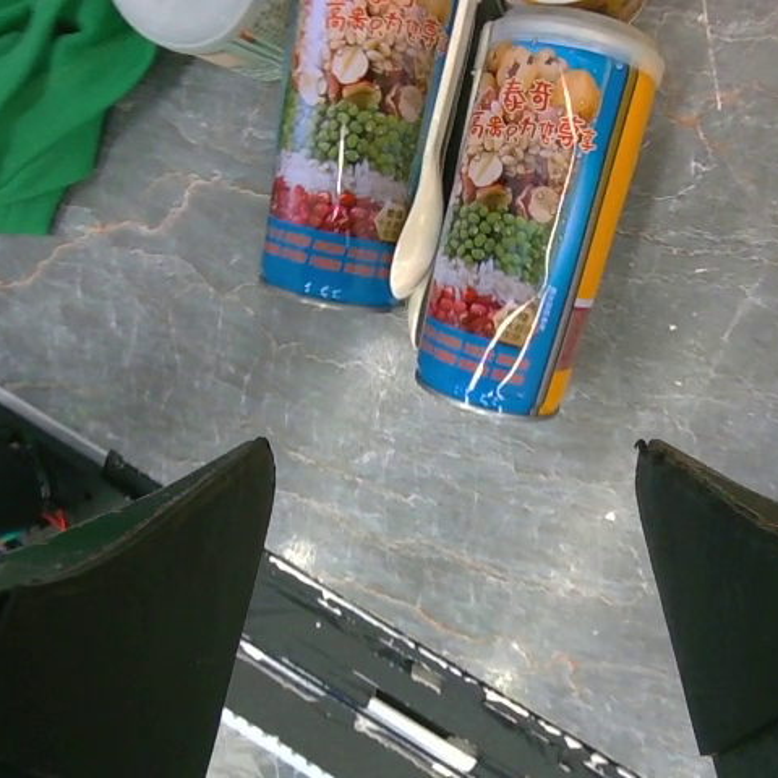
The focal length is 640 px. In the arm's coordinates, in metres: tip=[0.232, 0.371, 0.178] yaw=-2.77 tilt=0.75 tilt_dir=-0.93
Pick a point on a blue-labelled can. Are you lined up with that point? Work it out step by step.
Blue-labelled can: pixel (365, 57)
Where the gripper would land if lowered vertically: (514, 391)
Gap right in the picture ≈ -0.054 m
Gap up in the picture ≈ 0.121 m
Picture right, in the arm's axes = (cos(yaw), sin(yaw)) = (cos(-2.77), sin(-2.77)) = (-0.932, -0.363)
Picture up, in the arm's axes = (-sin(yaw), cos(yaw)) = (0.363, -0.932)
Move = gap right * picture right + gap up * picture up = -0.054 * (-0.932, -0.363) + 0.121 * (0.363, -0.932) = (0.094, -0.093) m
New position = tip + move = (0.232, 0.371) + (0.094, -0.093) = (0.326, 0.278) m
Length of the move = sqrt(0.094^2 + (-0.093)^2) = 0.132 m
Lined up (within 0.02 m)? 0.132 >= 0.02, so no
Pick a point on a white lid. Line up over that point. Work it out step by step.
White lid: pixel (180, 25)
Where the gripper would land if lowered vertically: (514, 391)
Gap right in the picture ≈ -0.124 m
Gap up in the picture ≈ 0.135 m
Picture right, in the arm's axes = (cos(yaw), sin(yaw)) = (cos(-2.77), sin(-2.77)) = (-0.932, -0.363)
Picture up, in the arm's axes = (-sin(yaw), cos(yaw)) = (0.363, -0.932)
Move = gap right * picture right + gap up * picture up = -0.124 * (-0.932, -0.363) + 0.135 * (0.363, -0.932) = (0.165, -0.081) m
New position = tip + move = (0.232, 0.371) + (0.165, -0.081) = (0.397, 0.290) m
Length of the move = sqrt(0.165^2 + (-0.081)^2) = 0.184 m
Lined up already (within 0.02 m)? 0.184 >= 0.02, so no
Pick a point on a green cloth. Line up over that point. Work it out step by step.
Green cloth: pixel (33, 68)
Where the gripper would land if lowered vertically: (514, 391)
Gap right in the picture ≈ -0.215 m
Gap up in the picture ≈ 0.133 m
Picture right, in the arm's axes = (cos(yaw), sin(yaw)) = (cos(-2.77), sin(-2.77)) = (-0.932, -0.363)
Picture up, in the arm's axes = (-sin(yaw), cos(yaw)) = (0.363, -0.932)
Move = gap right * picture right + gap up * picture up = -0.215 * (-0.932, -0.363) + 0.133 * (0.363, -0.932) = (0.249, -0.046) m
New position = tip + move = (0.232, 0.371) + (0.249, -0.046) = (0.481, 0.325) m
Length of the move = sqrt(0.249^2 + (-0.046)^2) = 0.253 m
Lined up already (within 0.02 m)? 0.253 >= 0.02, so no
